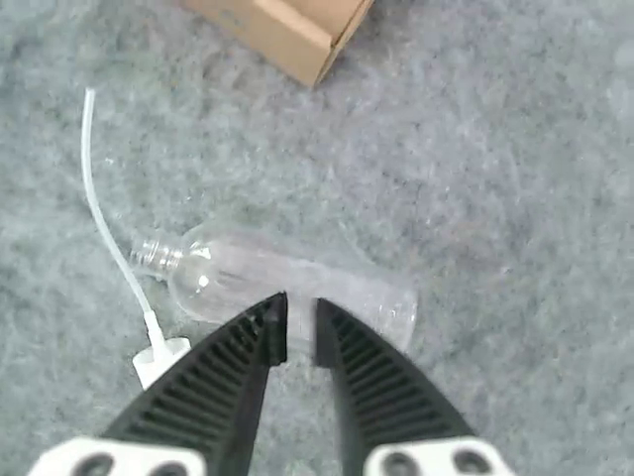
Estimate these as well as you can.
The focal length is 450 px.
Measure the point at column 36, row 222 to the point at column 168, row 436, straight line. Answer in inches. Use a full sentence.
A straight line from the point at column 36, row 222 to the point at column 168, row 436 would be 6.0 inches long.
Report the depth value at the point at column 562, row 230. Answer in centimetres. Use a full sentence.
The range from the camera to the point at column 562, row 230 is 21.5 centimetres.
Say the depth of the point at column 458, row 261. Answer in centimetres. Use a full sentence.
The camera is separated from the point at column 458, row 261 by 21.1 centimetres.
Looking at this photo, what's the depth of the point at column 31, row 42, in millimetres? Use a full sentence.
The z-distance from the camera to the point at column 31, row 42 is 184 millimetres.
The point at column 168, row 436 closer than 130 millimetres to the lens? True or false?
true
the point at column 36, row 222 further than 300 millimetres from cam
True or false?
false
